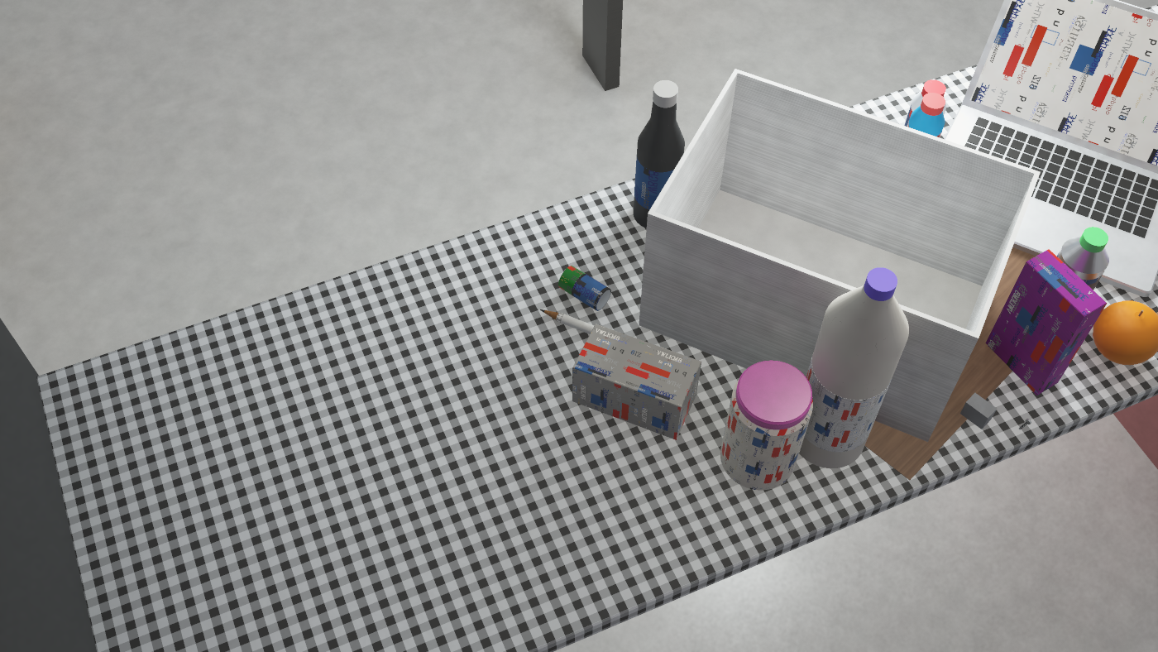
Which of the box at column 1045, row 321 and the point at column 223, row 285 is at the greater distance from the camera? The point at column 223, row 285
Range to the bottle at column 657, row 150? 1.51m
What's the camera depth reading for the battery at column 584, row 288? 1.54m
